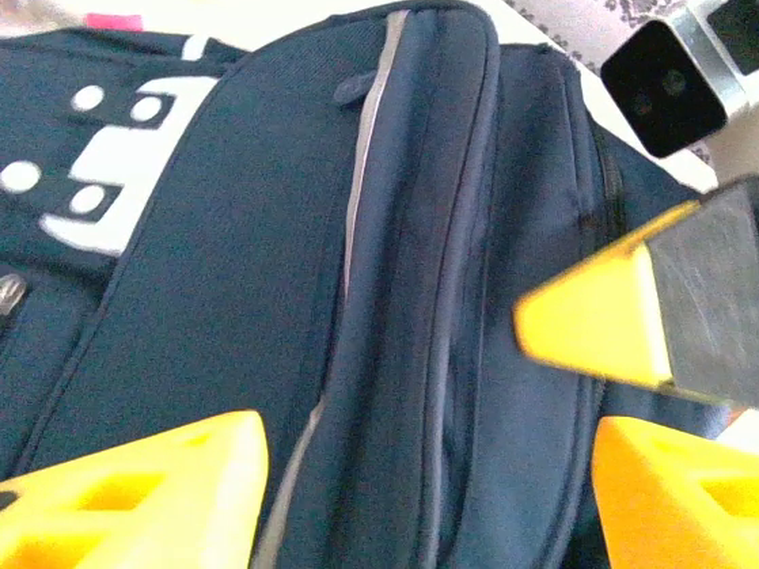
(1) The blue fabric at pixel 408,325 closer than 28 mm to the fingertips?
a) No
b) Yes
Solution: a) No
